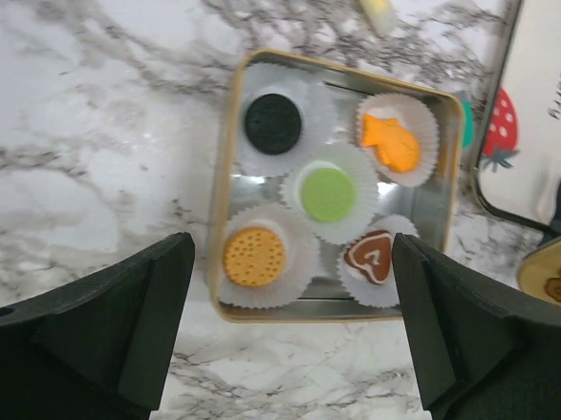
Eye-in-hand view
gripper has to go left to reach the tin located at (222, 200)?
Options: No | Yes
Yes

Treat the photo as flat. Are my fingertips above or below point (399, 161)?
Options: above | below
below

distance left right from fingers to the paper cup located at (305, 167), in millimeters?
right by 4 mm

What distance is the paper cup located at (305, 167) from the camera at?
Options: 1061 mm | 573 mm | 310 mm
310 mm

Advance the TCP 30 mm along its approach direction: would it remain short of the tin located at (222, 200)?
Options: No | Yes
Yes

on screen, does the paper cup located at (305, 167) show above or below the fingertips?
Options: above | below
above

